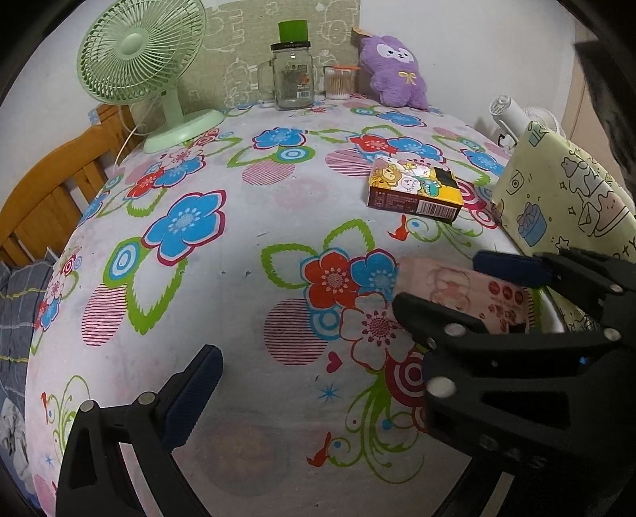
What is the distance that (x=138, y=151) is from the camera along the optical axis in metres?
0.346

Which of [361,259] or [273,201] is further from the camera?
[273,201]

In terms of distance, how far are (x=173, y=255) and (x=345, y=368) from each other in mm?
146

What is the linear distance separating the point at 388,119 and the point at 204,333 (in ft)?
1.307

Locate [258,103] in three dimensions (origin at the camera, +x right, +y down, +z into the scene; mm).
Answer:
(-141, -397, 440)

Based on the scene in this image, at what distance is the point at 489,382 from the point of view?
0.050 m

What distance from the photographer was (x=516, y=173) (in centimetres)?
13.3

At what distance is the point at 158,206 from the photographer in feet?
0.669

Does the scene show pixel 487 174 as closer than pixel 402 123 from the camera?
Yes

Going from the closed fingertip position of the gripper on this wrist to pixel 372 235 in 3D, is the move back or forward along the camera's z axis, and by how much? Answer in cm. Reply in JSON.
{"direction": "forward", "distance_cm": 3.4}

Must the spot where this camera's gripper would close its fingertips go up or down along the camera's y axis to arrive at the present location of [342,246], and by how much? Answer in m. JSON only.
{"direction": "up", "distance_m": 0.055}

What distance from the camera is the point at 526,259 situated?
10.3cm

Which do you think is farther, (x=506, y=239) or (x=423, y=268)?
(x=506, y=239)

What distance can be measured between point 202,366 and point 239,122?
41.5 centimetres

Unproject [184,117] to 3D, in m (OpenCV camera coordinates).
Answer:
(-0.289, -0.341, 0.375)

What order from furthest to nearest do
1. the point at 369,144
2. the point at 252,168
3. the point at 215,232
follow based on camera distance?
the point at 369,144 > the point at 252,168 > the point at 215,232

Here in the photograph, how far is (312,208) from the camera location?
0.603 feet

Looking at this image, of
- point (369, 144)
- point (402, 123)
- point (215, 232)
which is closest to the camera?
point (215, 232)

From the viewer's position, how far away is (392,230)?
16.7 cm

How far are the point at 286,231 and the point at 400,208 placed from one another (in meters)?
0.087

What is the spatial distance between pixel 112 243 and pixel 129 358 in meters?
0.137

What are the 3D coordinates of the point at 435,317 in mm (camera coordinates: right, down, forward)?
(45, 16, 88)

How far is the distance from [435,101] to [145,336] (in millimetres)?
816

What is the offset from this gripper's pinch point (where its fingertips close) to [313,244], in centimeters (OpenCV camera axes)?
(-0.5, -5.7, 3.1)

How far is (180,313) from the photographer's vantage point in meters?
0.132

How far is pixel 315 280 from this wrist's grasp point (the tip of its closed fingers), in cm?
3.6

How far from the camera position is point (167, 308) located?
13.4cm
